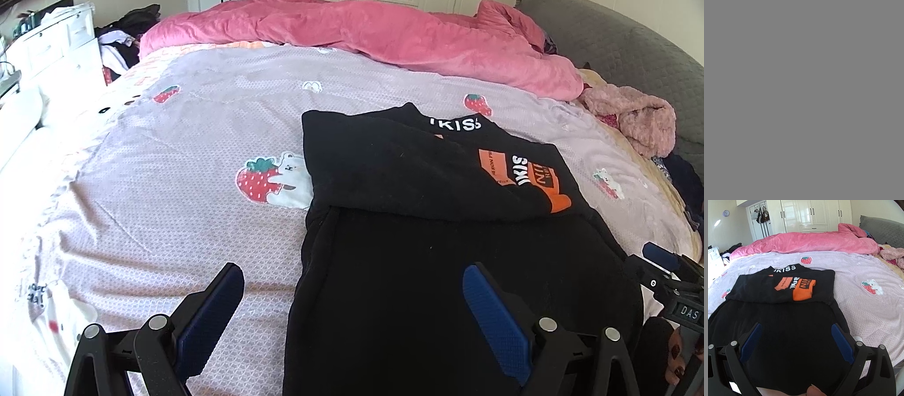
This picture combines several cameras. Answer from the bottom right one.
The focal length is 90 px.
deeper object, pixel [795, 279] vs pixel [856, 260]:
pixel [856, 260]
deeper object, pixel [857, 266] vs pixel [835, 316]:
pixel [857, 266]
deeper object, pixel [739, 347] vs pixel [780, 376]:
pixel [780, 376]
